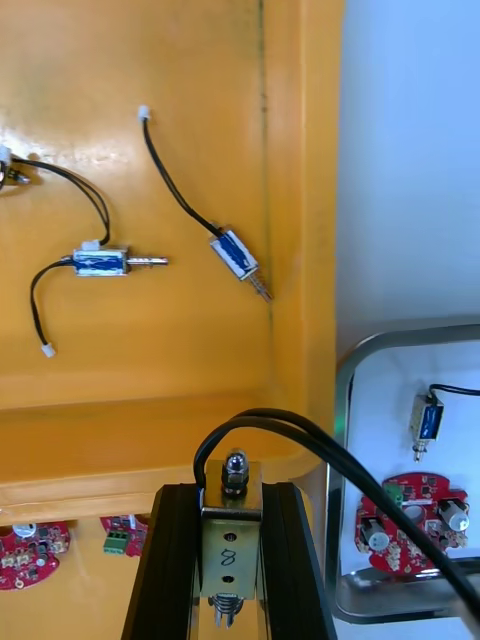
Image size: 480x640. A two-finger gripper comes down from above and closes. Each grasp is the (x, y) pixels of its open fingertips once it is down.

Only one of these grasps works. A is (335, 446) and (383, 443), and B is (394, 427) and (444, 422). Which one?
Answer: B

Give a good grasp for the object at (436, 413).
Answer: [[395, 425], [442, 424]]

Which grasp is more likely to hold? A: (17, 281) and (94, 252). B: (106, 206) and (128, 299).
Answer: B

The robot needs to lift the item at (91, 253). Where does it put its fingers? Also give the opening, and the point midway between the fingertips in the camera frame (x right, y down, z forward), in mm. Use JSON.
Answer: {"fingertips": [[87, 218], [103, 292]], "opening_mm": 44, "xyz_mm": [-79, -31, 228]}

